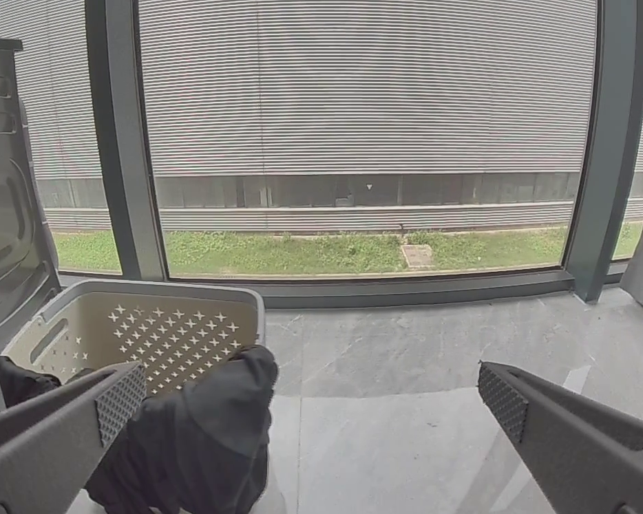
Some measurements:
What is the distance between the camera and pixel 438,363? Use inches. 36.6 in
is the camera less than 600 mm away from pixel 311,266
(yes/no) no
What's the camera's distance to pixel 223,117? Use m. 0.925 m
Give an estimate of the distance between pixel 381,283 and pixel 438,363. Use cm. 34.4 cm
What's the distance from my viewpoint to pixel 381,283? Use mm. 1189 mm
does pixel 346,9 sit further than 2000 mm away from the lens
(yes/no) no
